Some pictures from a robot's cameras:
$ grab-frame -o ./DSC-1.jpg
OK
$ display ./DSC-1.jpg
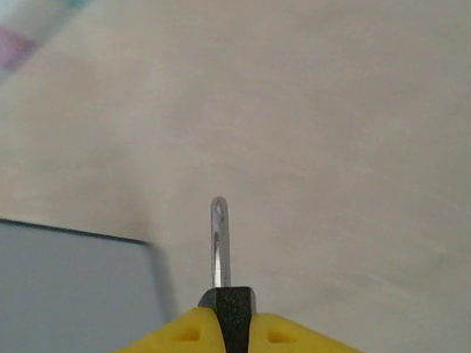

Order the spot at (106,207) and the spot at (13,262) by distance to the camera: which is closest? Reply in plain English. It looks like the spot at (13,262) is nearer.
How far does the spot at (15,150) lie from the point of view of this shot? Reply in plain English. About 20.0 in from the camera.
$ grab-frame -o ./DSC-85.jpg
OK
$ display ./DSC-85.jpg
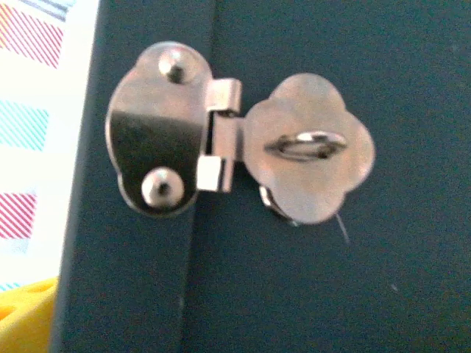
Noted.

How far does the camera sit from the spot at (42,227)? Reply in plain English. Roughly 18.8 in from the viewpoint.
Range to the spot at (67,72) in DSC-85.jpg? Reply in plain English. Close to 19.4 in.
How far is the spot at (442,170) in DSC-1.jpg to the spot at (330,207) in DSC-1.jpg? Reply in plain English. About 2.2 in apart.
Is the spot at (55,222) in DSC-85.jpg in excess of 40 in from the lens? No
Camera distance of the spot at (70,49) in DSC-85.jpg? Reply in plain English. The spot at (70,49) in DSC-85.jpg sits about 19.6 in away.
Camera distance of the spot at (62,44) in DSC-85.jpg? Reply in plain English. Roughly 21.2 in.
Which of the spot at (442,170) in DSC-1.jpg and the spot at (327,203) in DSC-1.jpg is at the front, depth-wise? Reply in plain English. The spot at (442,170) in DSC-1.jpg is closer to the camera.
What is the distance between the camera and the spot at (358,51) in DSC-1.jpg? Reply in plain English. Close to 9.5 in.
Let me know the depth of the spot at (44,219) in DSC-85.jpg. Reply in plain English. 18.8 in from the camera.
